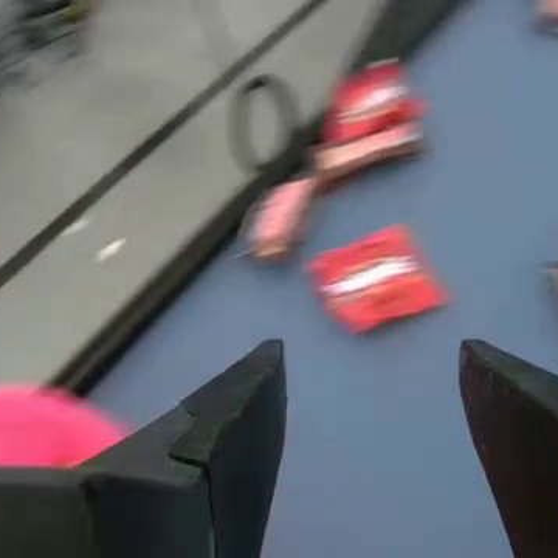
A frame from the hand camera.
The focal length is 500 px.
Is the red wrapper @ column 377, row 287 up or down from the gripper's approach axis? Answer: down
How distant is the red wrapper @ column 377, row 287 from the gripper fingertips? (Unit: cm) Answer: 24.4 cm
